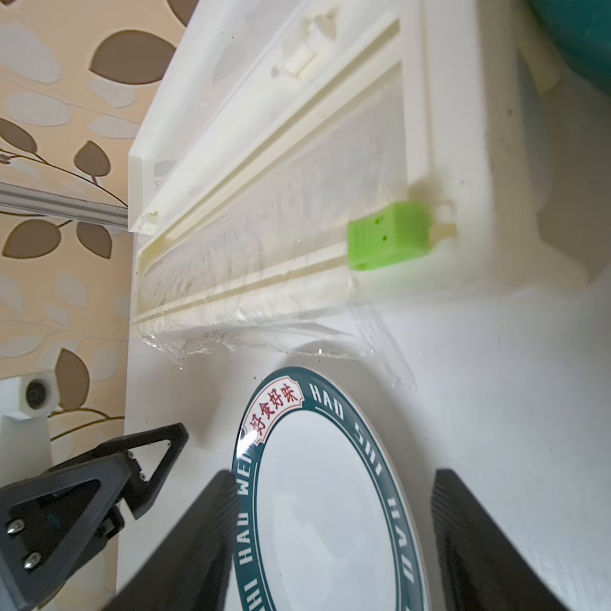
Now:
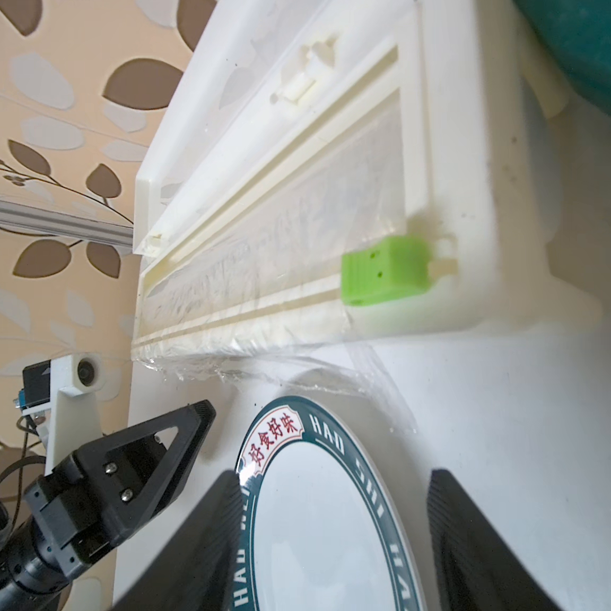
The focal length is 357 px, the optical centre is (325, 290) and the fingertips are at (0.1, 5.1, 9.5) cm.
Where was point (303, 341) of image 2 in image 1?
[308, 308]
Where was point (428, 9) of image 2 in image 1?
out of view
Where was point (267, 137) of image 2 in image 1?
[267, 111]
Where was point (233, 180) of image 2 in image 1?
[234, 156]
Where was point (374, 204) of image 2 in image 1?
[376, 175]
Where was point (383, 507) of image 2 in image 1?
[381, 466]
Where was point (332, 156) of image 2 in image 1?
[334, 129]
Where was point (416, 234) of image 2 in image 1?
[418, 200]
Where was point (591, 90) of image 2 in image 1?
[581, 65]
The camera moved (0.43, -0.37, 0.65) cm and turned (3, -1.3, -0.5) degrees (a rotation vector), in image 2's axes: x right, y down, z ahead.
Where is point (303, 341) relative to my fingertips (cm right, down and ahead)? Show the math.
In image 1: (308, 308)
Lens distortion: small, but non-square pixels can throw off triangulation
Estimated depth: about 11.6 cm
Right of the camera = (x - centre x) * depth / focal length = (303 - 325) * 11.6 / 357 = -0.7 cm
Down from the camera = (y - centre y) * depth / focal length = (341 - 290) * 11.6 / 357 = 1.7 cm
Offset = (right, down, depth) - fingertips = (-0.7, 1.7, 11.6) - (0.1, 5.1, 9.5) = (-0.8, -3.4, 2.1) cm
Is that point where the fingertips would close? no
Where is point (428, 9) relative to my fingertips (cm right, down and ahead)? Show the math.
In image 1: out of view, so can't triangulate
Estimated depth: about 8.7 cm
Right of the camera: about 2.5 cm
Down from the camera: about -6.4 cm
Offset = (right, down, depth) - fingertips = (2.5, -6.4, 8.7) - (0.1, 5.1, 9.5) = (2.4, -11.5, -0.8) cm
Is that point where the fingertips would close? no
